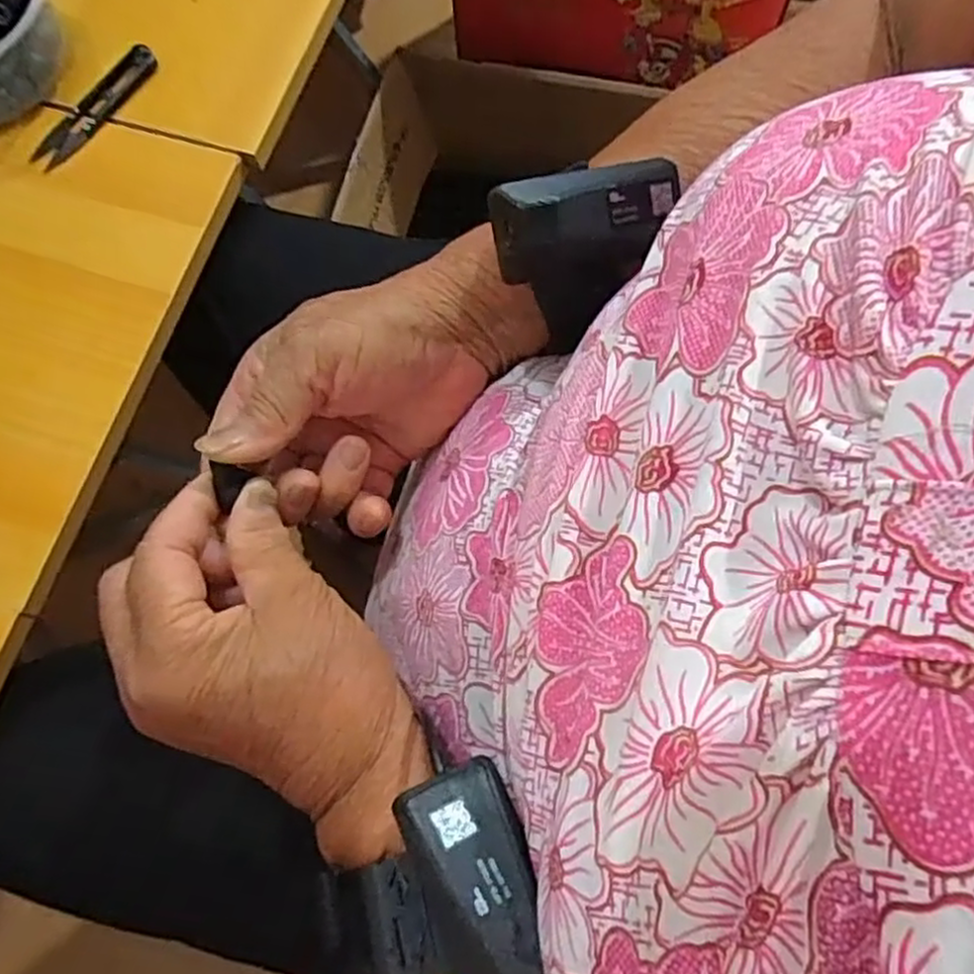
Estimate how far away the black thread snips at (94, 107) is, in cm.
45.7
